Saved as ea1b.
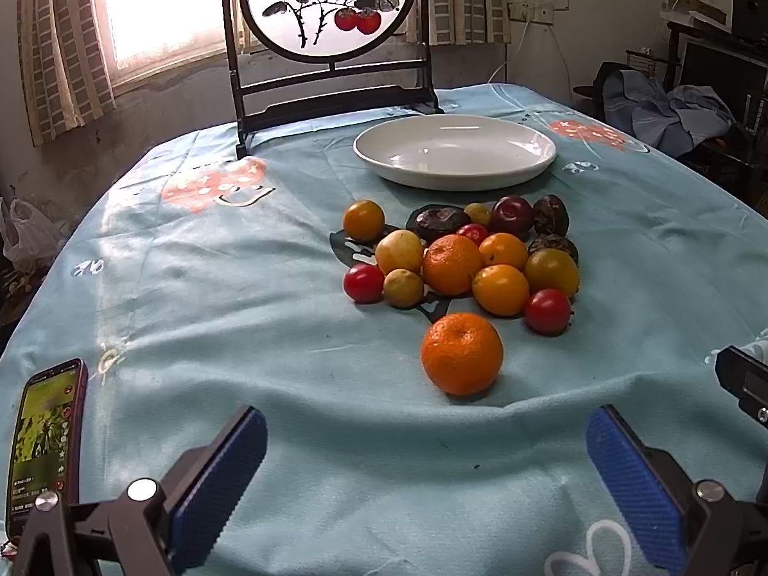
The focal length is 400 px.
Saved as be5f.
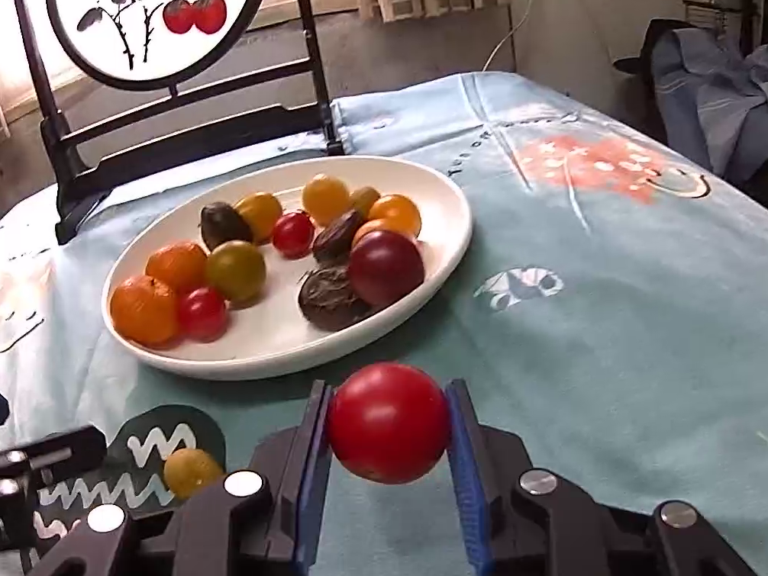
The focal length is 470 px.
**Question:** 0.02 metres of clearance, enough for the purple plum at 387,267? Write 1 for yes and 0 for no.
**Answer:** 0

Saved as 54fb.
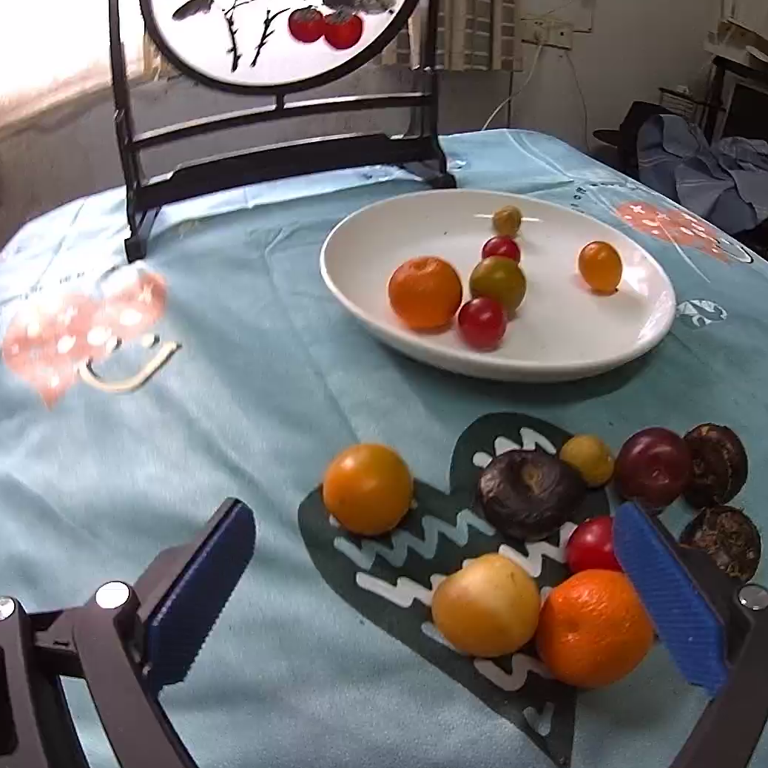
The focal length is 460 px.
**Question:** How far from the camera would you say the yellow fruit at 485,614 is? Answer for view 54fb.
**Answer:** That's 0.136 metres.

